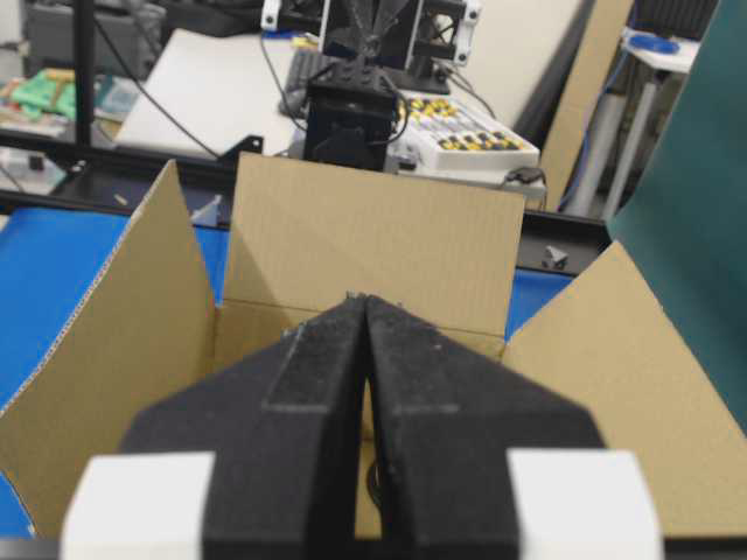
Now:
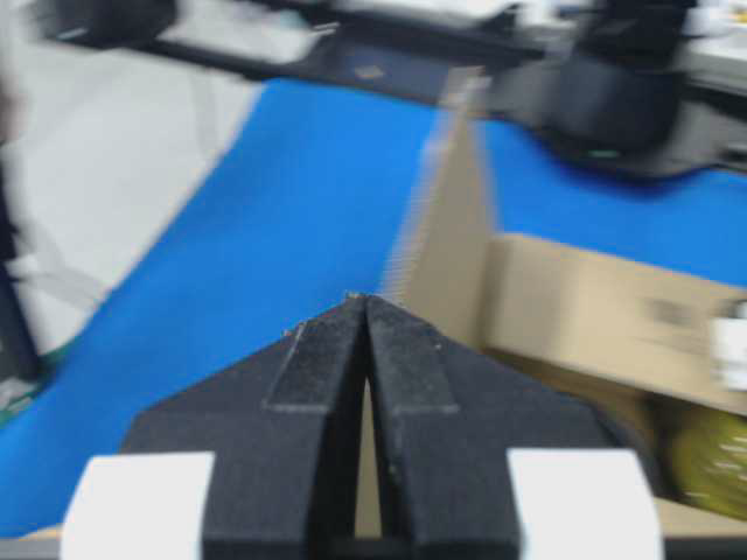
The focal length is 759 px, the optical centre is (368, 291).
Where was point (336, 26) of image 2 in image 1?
[82, 164]
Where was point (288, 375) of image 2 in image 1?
on the gripper
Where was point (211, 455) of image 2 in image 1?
on the gripper
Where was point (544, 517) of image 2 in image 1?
on the gripper
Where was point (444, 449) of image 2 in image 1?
on the gripper
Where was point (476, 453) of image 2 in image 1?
on the gripper
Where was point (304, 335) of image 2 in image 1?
on the gripper
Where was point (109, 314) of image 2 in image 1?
out of view
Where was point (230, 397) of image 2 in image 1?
on the gripper
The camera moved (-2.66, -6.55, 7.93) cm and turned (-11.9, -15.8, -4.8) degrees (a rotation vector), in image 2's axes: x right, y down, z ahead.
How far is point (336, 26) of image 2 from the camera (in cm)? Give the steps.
Same point in image 1: (82, 164)
Lens distortion: small
With the camera's turn undone = (82, 164) rotated by (11.9, 15.8, 4.8) degrees = (312, -9)
Shift in y = -9 - 26 = -35 px
Pixels from centre = -9 - 291 = -300 px
Depth = (focal length * move down - pixels from centre * move ahead) / shift = (759 * (-6.55) - (-300) * 7.93) / (-35) = (-4971.45 - (-2379)) / (-35) = -2592.45 / (-35) = 74.1 cm
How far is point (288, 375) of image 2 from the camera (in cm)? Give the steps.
Same point in image 1: it moves with the camera, so can't triangulate
Depth ~ 11.1 cm
